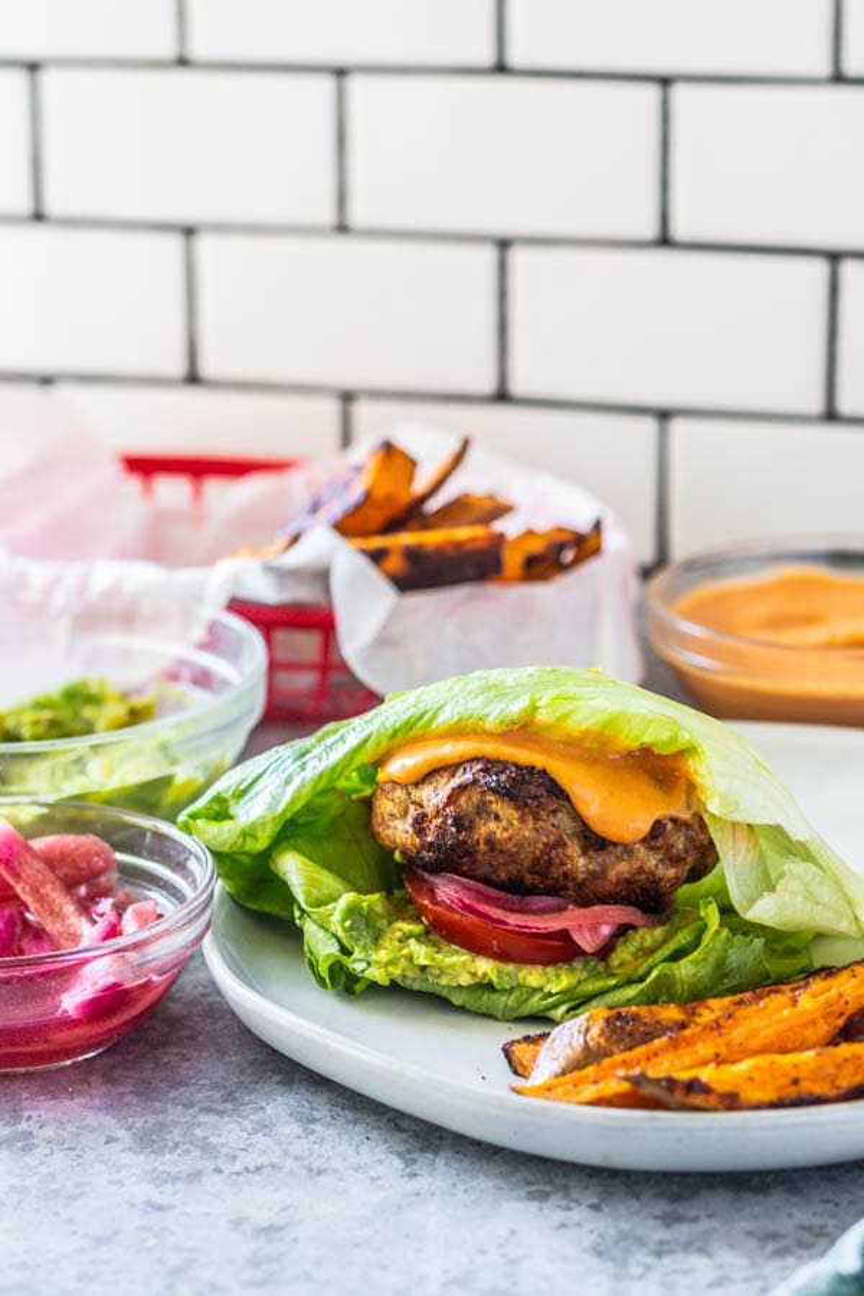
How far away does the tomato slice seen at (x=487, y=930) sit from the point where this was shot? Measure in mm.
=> About 835 mm.
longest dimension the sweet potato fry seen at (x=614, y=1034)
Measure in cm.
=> Best guess, 9.4 cm.
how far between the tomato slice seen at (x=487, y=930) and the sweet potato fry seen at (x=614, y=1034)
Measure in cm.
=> Just about 7.0 cm.
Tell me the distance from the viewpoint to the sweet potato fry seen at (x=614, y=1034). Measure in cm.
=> Close to 77.6 cm.
